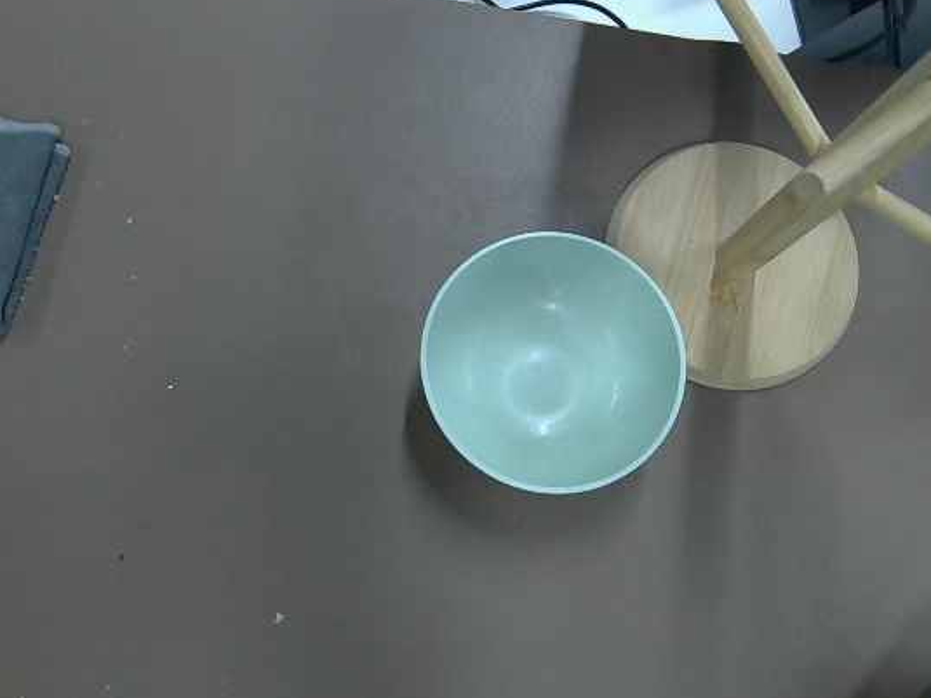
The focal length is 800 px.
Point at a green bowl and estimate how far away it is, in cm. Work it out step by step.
Location: (550, 338)
Endpoints: (421, 362), (684, 362)
Size in pixels = 684 - 421 = 263 px
Actual size: about 13.4 cm
Distance from the camera = focal length * actual size / size in pixels = 800 * 13.4 / 263 = 40.8 cm
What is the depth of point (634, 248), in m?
0.472
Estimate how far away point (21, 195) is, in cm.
45.7
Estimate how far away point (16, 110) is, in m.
0.480
